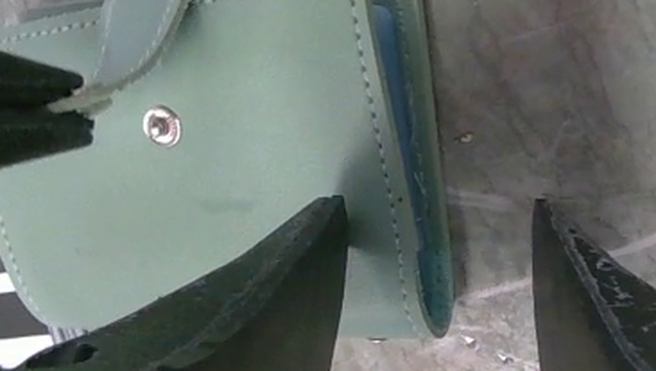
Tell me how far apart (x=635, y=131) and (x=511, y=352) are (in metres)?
0.055

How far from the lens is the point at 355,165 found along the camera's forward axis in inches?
5.90

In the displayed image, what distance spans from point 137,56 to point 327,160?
0.136 feet

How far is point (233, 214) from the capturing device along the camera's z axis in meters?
0.166

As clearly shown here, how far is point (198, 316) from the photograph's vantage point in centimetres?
9.3

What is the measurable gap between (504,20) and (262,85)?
4.9 cm

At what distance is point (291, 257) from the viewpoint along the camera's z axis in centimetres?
11.2

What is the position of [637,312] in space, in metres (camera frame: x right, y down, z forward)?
(0.036, 0.015, 0.087)

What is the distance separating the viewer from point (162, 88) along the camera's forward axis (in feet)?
0.538

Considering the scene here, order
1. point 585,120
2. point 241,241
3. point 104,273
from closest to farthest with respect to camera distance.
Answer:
point 585,120, point 241,241, point 104,273

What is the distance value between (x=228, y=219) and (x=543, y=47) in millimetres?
73

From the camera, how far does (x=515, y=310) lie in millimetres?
160

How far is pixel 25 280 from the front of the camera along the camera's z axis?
0.200 metres

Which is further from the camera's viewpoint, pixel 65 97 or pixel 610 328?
pixel 65 97

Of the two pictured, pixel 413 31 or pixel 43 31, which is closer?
pixel 413 31

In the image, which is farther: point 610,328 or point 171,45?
point 171,45

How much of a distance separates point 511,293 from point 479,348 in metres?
0.016

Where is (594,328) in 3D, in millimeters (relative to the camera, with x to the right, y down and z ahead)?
(30, 16, 84)

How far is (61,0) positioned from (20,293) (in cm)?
7.1

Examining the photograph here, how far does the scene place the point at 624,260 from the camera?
0.145 meters

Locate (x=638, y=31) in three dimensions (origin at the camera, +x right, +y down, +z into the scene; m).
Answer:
(0.057, -0.028, 0.133)

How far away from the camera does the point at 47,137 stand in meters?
0.135

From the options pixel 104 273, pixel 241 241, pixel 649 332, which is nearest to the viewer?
pixel 649 332
